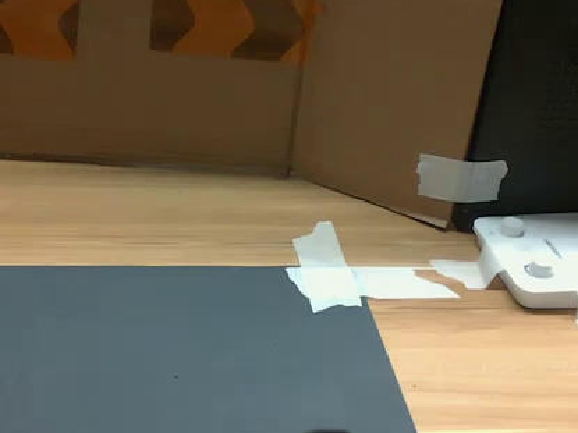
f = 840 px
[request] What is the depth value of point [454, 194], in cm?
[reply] 55.5 cm
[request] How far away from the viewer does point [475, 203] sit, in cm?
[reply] 56.0 cm
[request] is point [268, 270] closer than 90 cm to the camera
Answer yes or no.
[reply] Yes
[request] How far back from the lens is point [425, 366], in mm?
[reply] 452 mm
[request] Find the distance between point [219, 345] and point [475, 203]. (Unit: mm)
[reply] 211 mm
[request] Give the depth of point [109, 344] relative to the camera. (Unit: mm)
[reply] 434 mm
